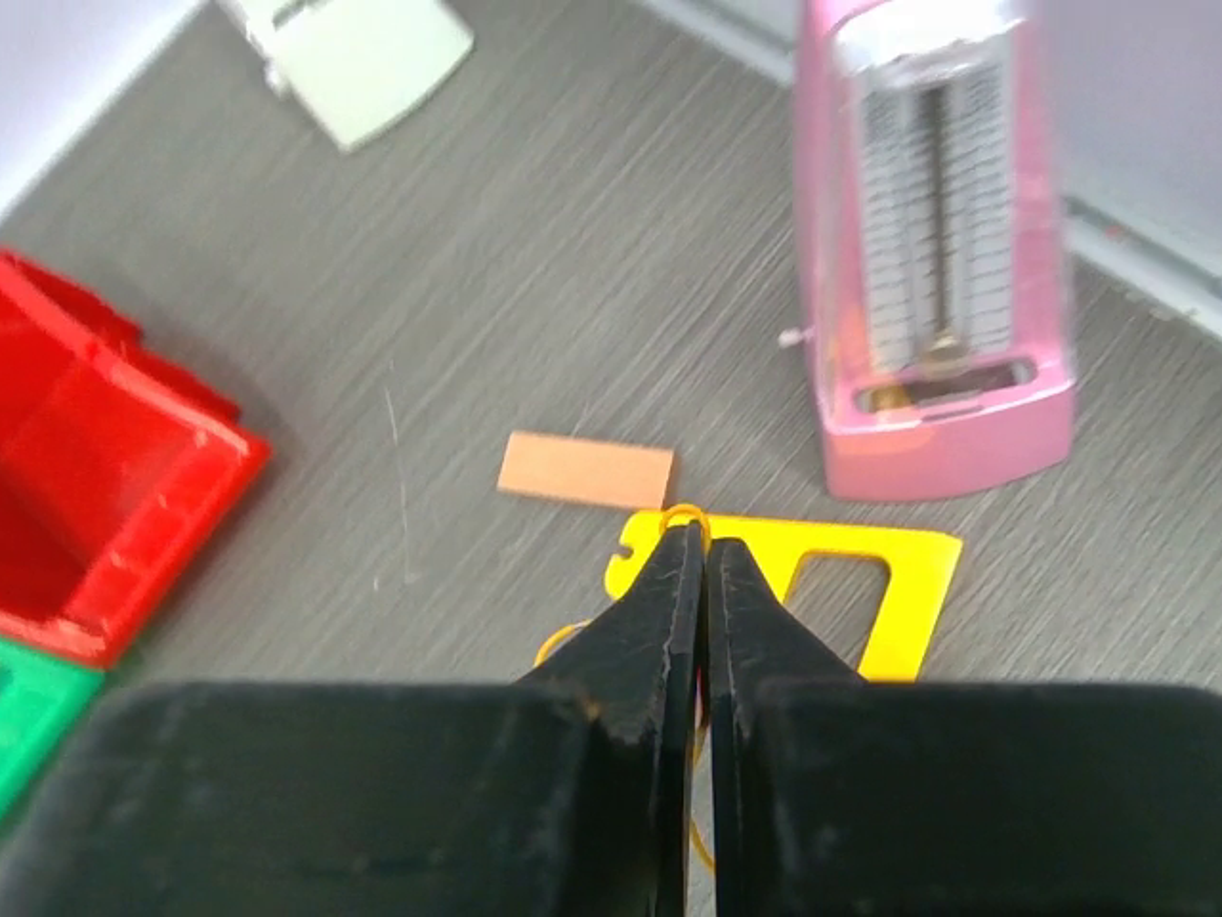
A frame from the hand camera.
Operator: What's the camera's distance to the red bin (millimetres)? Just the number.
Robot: 428
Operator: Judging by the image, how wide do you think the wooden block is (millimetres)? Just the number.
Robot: 26
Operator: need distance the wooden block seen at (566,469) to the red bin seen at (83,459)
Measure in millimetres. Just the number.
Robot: 282
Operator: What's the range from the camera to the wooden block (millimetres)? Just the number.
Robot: 345
